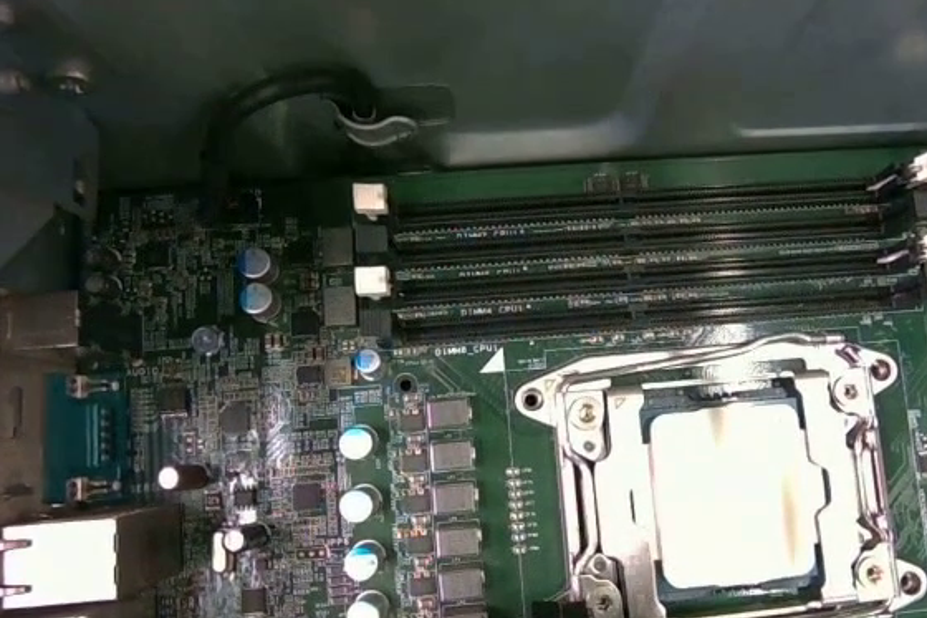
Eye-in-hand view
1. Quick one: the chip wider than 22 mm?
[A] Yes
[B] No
A
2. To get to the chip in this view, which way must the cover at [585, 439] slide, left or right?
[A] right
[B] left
A
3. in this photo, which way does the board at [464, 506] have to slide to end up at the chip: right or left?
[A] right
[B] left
A
